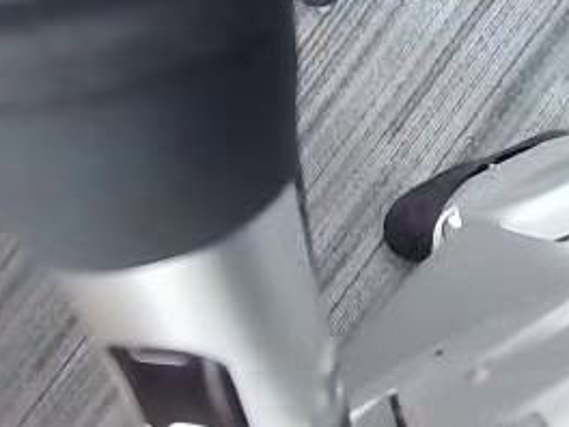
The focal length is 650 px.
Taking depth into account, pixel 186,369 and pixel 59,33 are 3.5 cm apart.
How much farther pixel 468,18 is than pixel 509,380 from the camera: 47.9 cm.
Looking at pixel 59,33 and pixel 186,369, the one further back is pixel 186,369.
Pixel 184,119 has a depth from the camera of 5.1 cm.
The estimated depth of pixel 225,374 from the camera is 6.7 cm.
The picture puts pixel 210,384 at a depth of 6.7 cm.
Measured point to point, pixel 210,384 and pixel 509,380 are 5.2 cm apart.
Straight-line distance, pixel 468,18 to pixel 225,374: 57.5 cm.
